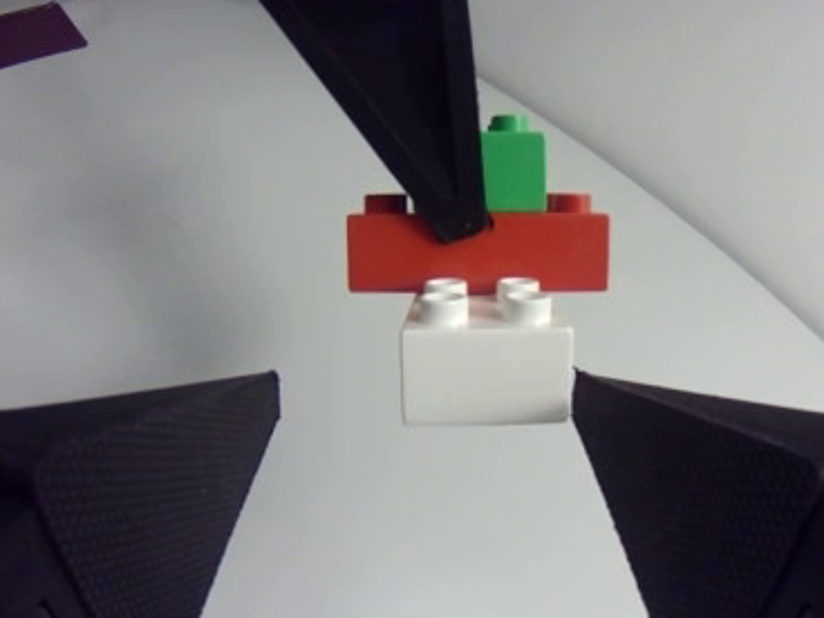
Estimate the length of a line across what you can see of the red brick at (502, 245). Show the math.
Real span ≈ 6.3 cm
Edge pixels: (347, 243), (607, 248)
Apparent span = sqrt((607 - 347)^2 + (248 - 243)^2) = 260 px
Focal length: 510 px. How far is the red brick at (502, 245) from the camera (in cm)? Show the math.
Distance = focal length * real span / apparent span = 510 * 6.3 / 260 = 12.4 cm
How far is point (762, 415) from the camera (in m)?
0.060
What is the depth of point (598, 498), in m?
0.289
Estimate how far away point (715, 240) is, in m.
0.633
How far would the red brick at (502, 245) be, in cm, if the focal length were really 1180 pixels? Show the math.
Distance = focal length * real span / apparent span = 1180 * 6.3 / 260 = 28.6 cm
